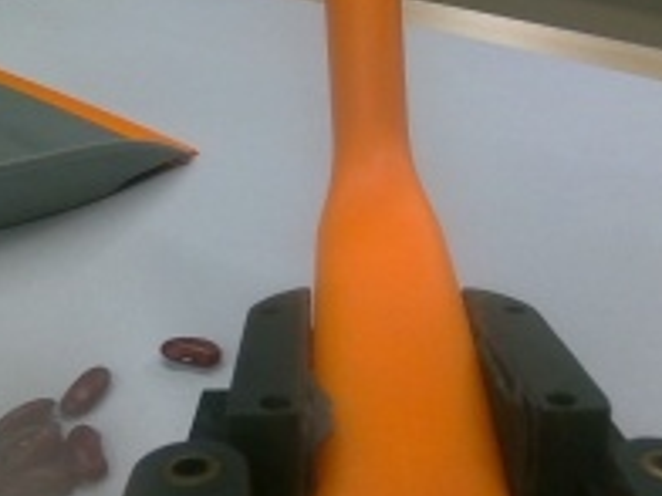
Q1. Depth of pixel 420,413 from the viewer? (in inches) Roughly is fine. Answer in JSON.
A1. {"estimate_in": 3}

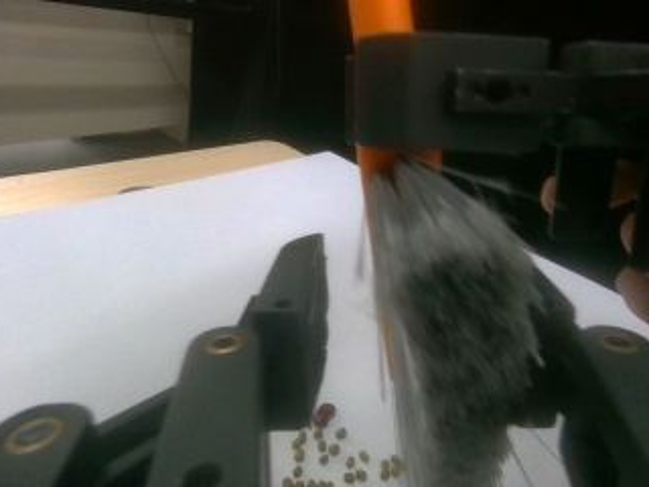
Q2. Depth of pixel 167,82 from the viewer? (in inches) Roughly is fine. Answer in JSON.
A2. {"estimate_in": 61}

